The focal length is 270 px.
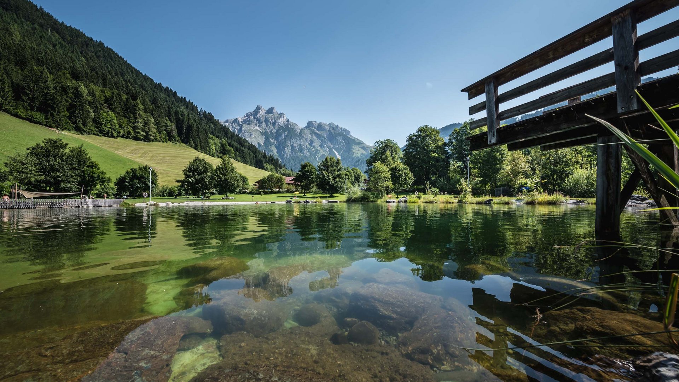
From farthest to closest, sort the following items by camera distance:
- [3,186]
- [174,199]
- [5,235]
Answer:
1. [174,199]
2. [3,186]
3. [5,235]

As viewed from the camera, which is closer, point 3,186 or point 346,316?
point 346,316

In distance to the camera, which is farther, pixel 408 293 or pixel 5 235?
pixel 5 235

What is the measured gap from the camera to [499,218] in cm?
1494

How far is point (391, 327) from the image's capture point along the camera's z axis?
340cm

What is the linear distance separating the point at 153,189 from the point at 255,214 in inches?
2248

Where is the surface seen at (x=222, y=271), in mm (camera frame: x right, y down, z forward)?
(-2378, 1635, 5586)

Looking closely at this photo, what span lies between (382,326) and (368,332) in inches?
8.1

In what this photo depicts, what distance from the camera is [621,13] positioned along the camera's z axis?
5379 millimetres

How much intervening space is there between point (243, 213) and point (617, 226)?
2334 cm

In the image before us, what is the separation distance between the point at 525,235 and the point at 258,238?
8.93 m

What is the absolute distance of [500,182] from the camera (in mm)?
42312

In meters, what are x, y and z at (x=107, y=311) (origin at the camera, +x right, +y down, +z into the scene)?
(-3.26, 1.70, 3.85)

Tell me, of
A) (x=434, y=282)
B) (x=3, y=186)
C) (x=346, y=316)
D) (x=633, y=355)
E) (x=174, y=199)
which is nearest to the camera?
(x=633, y=355)

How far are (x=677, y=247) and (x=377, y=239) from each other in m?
6.88

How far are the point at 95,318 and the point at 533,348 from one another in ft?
17.4

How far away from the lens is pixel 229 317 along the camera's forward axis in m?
3.70

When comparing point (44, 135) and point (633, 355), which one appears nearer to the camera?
point (633, 355)

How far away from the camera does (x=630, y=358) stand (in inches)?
97.0

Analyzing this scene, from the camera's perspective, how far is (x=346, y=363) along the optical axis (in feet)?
9.11

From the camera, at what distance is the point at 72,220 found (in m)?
17.5

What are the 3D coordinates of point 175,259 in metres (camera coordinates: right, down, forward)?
(-3.98, 1.66, 6.63)

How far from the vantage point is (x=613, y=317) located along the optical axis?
3029mm
